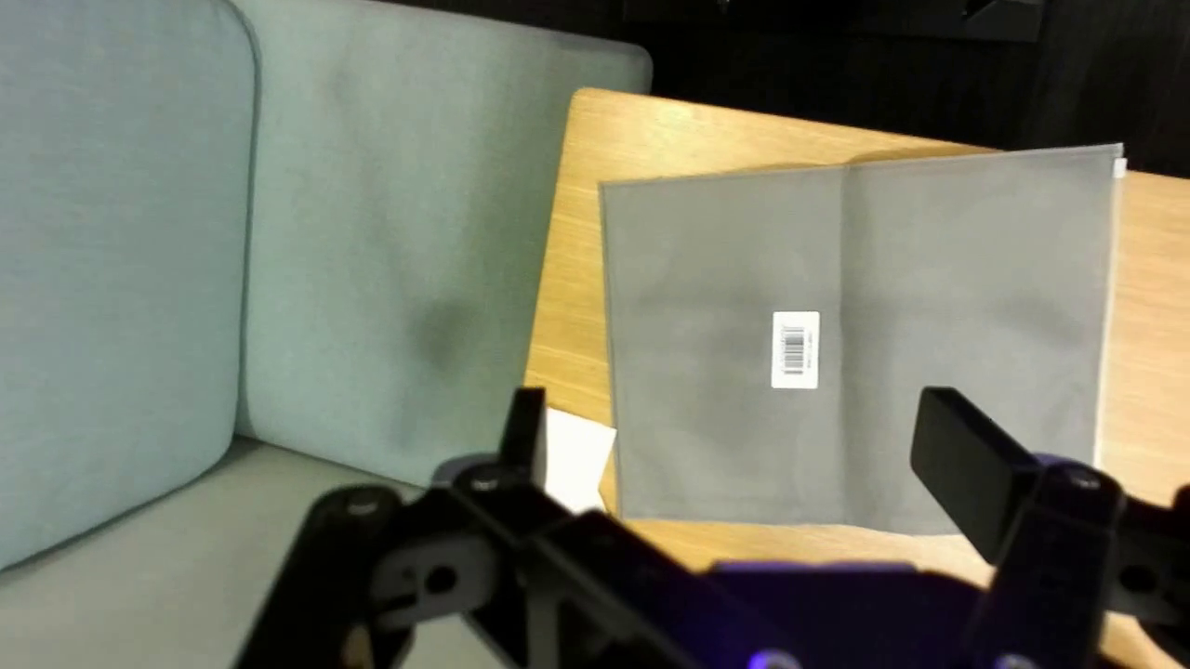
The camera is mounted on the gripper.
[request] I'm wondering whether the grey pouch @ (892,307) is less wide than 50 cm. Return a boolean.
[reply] True
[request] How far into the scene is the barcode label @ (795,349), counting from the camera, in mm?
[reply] About 497 mm.
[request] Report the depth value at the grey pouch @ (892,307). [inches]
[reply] Somewhere near 18.9 in.
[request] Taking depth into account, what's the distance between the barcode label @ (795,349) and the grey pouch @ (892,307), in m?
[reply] The distance is about 0.073 m.
